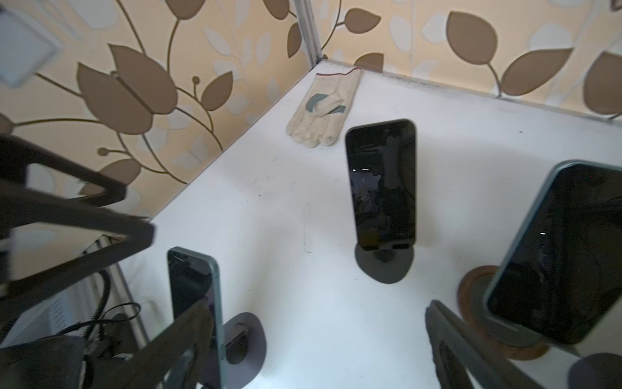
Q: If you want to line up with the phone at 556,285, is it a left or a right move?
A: right
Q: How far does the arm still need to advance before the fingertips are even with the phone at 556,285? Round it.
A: 3 inches
